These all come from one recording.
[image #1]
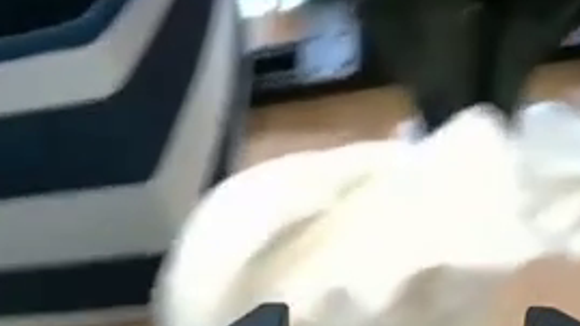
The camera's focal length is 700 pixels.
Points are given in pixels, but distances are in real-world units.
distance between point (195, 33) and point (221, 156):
0.112 metres
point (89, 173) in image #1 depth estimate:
0.373 metres
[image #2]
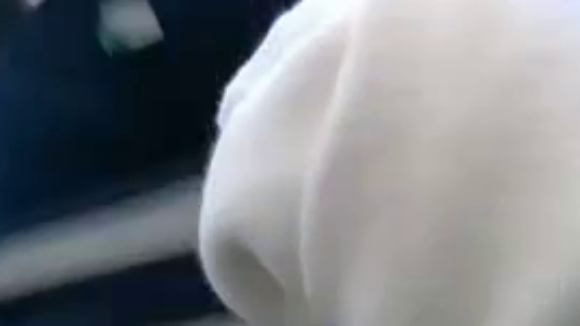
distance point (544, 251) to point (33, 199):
0.533 metres
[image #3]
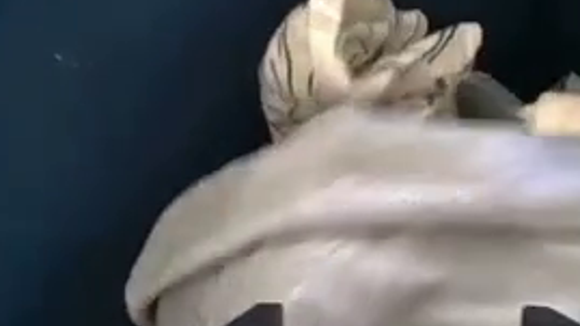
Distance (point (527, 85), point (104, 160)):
0.219 metres
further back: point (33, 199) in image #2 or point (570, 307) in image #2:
point (33, 199) in image #2
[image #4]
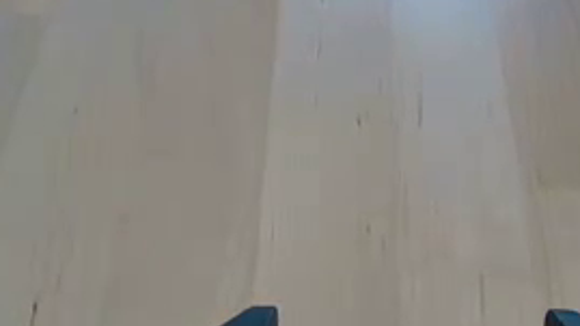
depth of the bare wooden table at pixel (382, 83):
0.281 metres
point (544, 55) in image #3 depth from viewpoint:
0.348 metres
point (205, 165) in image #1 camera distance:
0.469 metres
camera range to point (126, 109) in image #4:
0.267 metres
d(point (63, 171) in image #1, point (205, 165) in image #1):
0.116 metres
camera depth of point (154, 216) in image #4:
0.237 metres
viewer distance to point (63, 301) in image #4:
0.217 metres
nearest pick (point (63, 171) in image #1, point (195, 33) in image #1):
point (63, 171) in image #1
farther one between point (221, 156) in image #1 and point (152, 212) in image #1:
point (221, 156) in image #1
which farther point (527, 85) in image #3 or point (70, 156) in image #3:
point (527, 85) in image #3
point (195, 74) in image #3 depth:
0.244 metres
